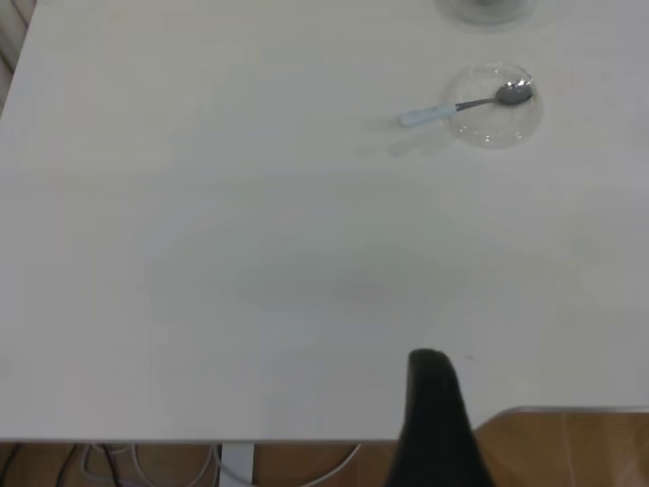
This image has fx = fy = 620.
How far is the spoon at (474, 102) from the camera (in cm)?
56.5
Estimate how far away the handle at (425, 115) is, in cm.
56.7
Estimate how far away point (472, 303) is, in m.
0.49
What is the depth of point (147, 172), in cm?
55.1
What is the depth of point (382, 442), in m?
0.45
